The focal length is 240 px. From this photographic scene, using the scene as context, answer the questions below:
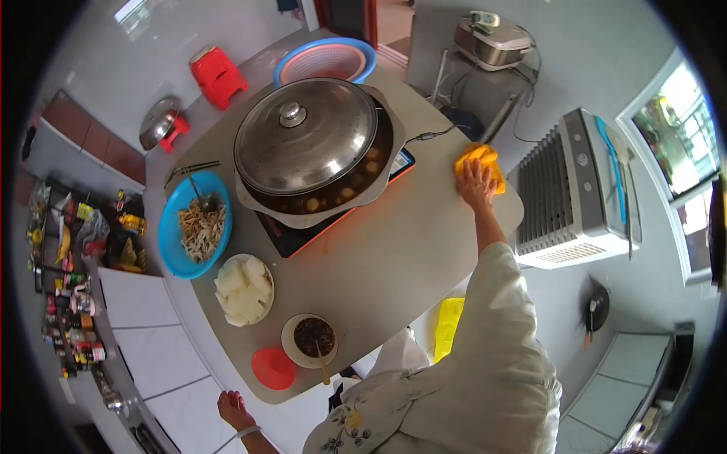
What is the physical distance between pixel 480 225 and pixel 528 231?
1.641ft

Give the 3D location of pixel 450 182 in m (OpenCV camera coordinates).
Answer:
(0.215, -0.133, 0.600)

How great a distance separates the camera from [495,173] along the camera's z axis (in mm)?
589

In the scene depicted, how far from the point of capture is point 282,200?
18.60 inches

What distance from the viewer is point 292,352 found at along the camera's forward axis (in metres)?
0.470

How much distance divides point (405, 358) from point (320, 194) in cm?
50.1

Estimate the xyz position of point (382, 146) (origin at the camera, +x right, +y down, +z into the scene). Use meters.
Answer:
(0.026, -0.186, 0.493)

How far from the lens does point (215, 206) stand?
58.2cm

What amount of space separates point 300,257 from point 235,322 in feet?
0.792

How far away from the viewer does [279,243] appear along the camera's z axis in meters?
0.504

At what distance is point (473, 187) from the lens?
1.748ft

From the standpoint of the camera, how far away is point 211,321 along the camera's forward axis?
1.746 feet

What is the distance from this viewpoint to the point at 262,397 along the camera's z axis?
17.84 inches

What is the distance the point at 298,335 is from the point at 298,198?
1.043 ft

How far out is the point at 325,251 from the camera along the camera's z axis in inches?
22.82

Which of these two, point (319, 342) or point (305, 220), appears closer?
point (305, 220)

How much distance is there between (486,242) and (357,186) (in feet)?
0.959

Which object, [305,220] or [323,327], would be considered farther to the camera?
[323,327]

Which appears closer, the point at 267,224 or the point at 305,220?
the point at 305,220

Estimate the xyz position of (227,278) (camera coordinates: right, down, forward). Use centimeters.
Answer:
(-35.1, 11.5, 49.2)

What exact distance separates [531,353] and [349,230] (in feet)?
1.587
